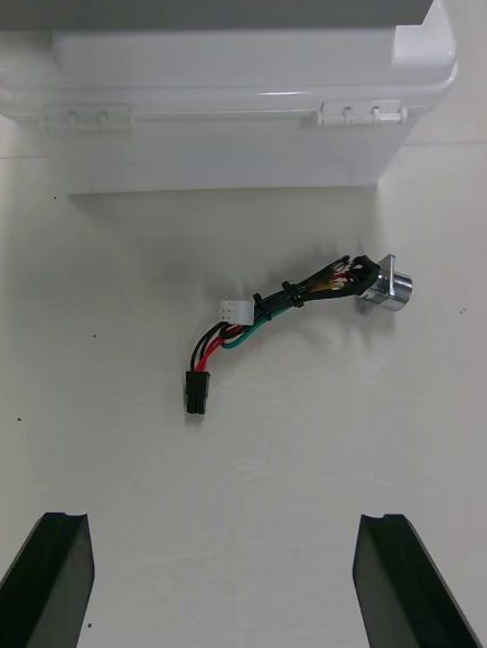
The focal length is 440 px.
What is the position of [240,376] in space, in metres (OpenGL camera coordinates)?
(-0.002, -0.034, -0.288)

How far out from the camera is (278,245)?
0.318 metres

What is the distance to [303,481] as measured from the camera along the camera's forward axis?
271 millimetres

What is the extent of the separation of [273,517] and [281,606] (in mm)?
46

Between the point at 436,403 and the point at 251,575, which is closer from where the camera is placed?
the point at 251,575

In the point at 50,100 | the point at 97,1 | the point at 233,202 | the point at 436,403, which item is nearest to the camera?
the point at 97,1

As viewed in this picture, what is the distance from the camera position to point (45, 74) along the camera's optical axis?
20.7 cm

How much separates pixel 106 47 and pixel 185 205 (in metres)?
0.133

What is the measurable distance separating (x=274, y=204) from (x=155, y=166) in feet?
0.305

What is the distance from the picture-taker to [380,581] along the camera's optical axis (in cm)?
9.5

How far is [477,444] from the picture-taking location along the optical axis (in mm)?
284

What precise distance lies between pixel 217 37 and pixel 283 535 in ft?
0.871

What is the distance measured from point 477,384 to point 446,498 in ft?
0.253

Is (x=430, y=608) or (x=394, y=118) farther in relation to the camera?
(x=394, y=118)

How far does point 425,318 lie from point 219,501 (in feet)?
0.604

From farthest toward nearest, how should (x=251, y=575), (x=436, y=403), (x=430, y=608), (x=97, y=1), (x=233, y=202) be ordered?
1. (x=233, y=202)
2. (x=436, y=403)
3. (x=251, y=575)
4. (x=97, y=1)
5. (x=430, y=608)

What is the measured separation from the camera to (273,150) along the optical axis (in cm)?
27.9

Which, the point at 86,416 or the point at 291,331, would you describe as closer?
the point at 86,416

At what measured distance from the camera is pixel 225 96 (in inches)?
8.89

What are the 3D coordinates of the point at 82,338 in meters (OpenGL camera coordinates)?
(-0.106, -0.009, -0.286)

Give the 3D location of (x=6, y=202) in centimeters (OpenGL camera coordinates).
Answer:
(-17.3, 8.9, -31.1)

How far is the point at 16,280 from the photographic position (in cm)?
29.4

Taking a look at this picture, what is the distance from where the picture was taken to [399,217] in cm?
33.2
